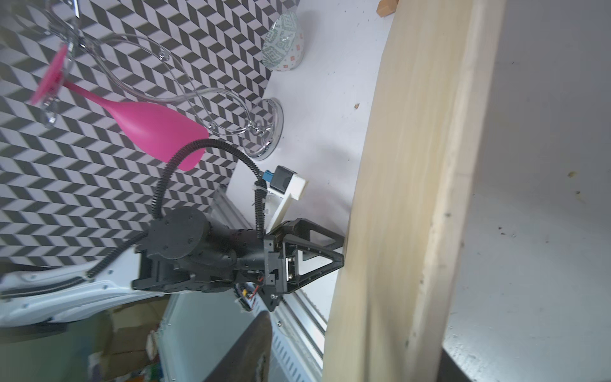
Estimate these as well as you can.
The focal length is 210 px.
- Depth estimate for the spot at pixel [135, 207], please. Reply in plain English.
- From where the picture was taken, the spot at pixel [135, 207] is about 542 millimetres away.
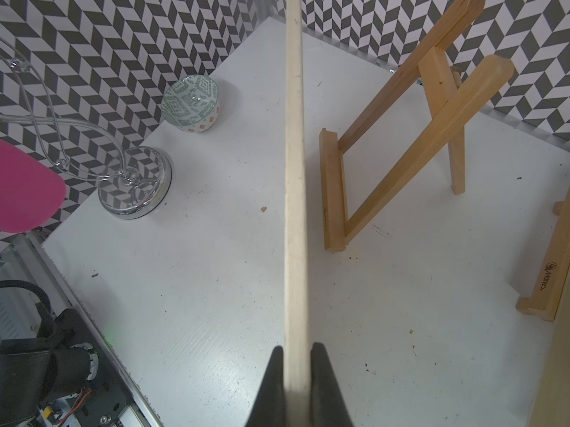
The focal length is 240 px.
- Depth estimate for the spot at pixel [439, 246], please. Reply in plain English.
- From where the picture was taken, the spot at pixel [439, 246] is about 373 millimetres away.
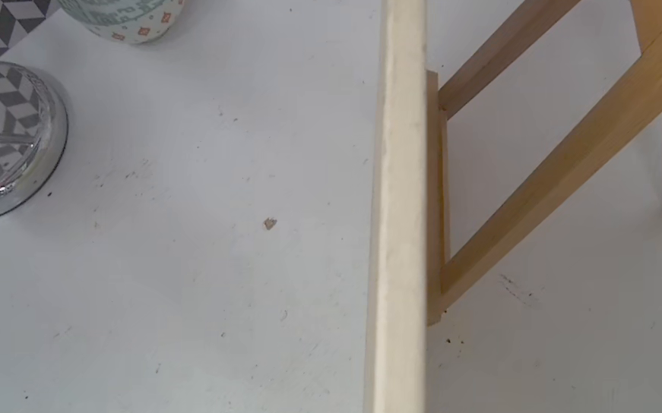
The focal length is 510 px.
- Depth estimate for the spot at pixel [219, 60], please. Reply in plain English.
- From where the picture was taken, the spot at pixel [219, 60] is about 505 millimetres away.
